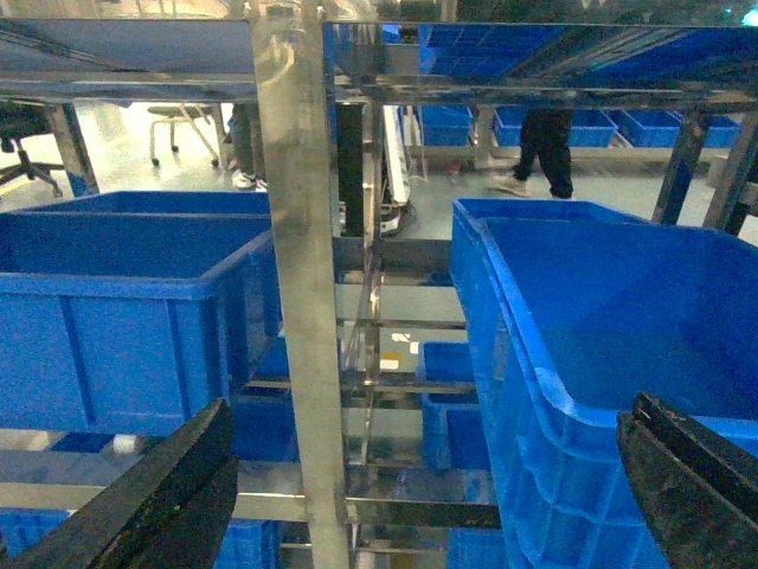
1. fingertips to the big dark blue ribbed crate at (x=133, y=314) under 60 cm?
Yes
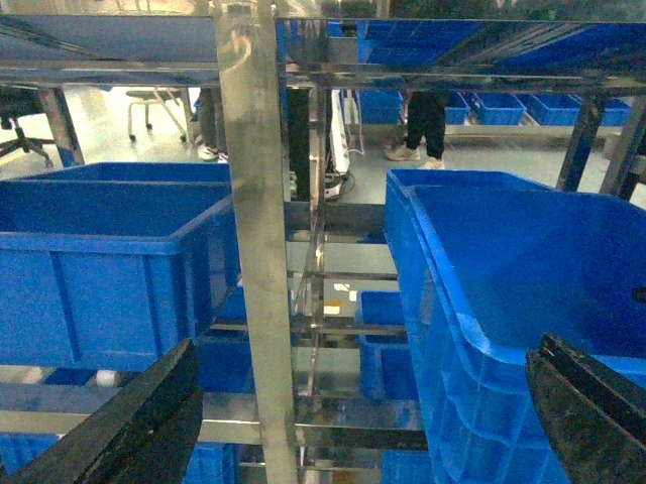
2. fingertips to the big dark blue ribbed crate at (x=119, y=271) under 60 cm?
Yes
